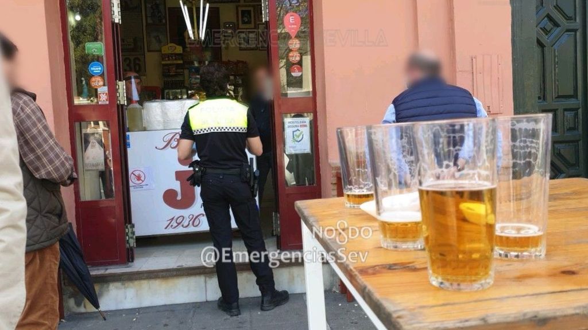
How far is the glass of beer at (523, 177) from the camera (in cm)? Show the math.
Edges: (523, 115), (523, 258)
Real size ≈ 29.6 cm
Size in pixels = 258 - 115 = 143 px
Focal length ≈ 460 px
Depth = focal length · real size / size in pixels = 460 · 29.6 / 143 = 95.2 cm
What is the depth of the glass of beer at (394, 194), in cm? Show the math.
Edges: (389, 124), (401, 249)
Real size ≈ 29.3 cm
Size in pixels = √((401 - 389)² + (249 - 124)²) = 126 px
Depth = focal length · real size / size in pixels = 460 · 29.3 / 126 = 107.0 cm
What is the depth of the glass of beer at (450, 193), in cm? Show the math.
Edges: (454, 119), (462, 290)
Real size ≈ 29.2 cm
Size in pixels = √((462 - 454)² + (290 - 119)²) = 171 px
Depth = focal length · real size / size in pixels = 460 · 29.2 / 171 = 78.5 cm
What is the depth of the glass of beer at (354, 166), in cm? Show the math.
Edges: (348, 126), (358, 207)
Real size ≈ 27.5 cm
Size in pixels = √((358 - 348)² + (207 - 126)²) = 82 px
Depth = focal length · real size / size in pixels = 460 · 27.5 / 82 = 154.3 cm
